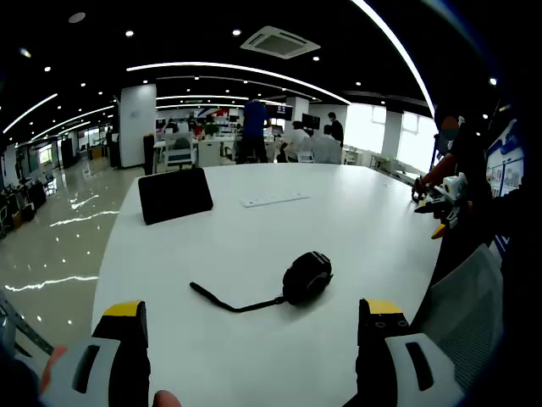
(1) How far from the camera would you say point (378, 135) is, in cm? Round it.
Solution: 468
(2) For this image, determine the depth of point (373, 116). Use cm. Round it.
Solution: 464
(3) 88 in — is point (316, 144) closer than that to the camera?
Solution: Yes.
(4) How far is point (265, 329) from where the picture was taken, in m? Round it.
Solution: 0.24
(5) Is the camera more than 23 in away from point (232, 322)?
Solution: No.
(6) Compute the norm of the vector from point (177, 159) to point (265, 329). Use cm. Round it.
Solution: 298
